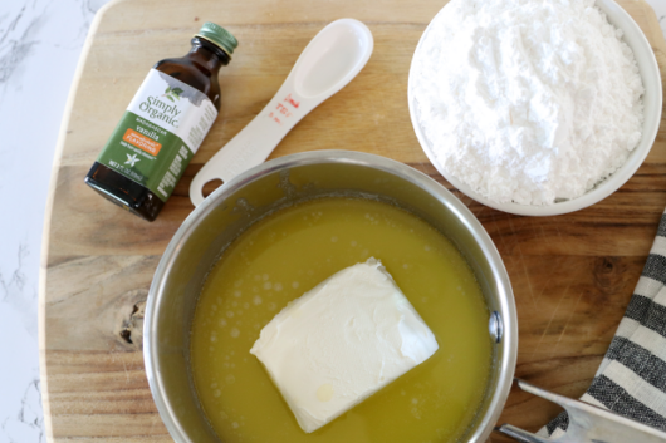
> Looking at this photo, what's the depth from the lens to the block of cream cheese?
375 mm
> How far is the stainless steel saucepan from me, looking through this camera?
387 mm
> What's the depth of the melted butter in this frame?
382 mm
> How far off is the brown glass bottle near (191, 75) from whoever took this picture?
380 mm
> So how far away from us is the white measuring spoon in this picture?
400 mm
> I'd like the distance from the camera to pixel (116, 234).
401 mm
